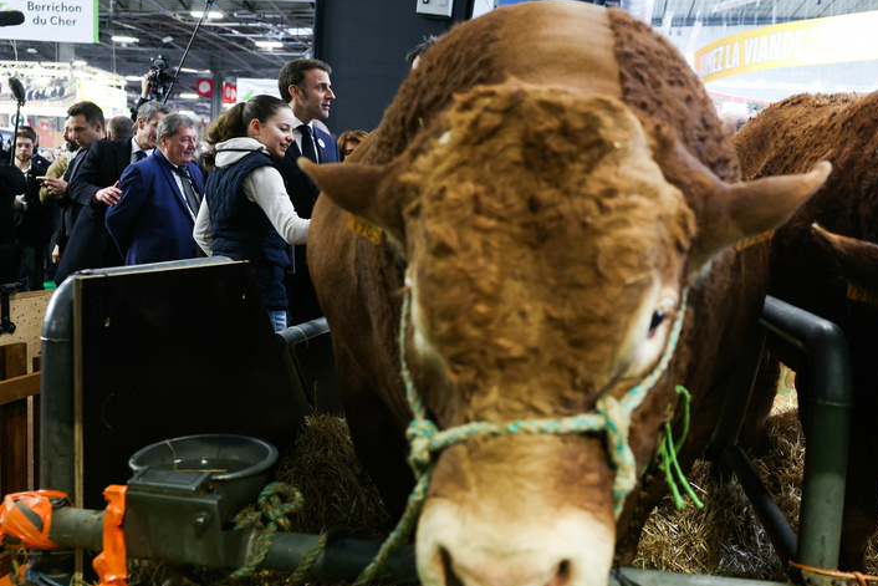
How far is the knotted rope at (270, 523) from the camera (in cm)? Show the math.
Endpoints: (295, 487), (296, 573)
Actual span ~ 23.3 cm
Span in the image = sqrt((296 - 295)**2 + (573 - 487)**2) = 86 px
Focal length ~ 710 px
Distance from the camera = focal length * actual span / span in the image = 710 * 23.3 / 86 = 192.4 cm
